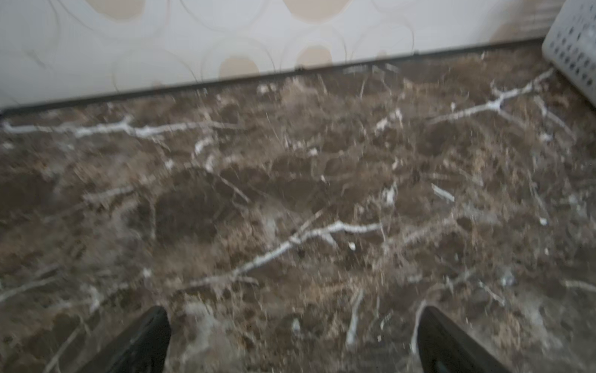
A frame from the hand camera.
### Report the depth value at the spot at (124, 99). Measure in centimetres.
30.5

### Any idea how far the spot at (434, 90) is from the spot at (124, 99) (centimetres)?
40.4

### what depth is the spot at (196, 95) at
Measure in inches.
12.3

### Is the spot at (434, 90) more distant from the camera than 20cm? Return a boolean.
True

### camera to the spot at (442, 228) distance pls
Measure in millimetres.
258

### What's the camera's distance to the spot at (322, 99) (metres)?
0.321

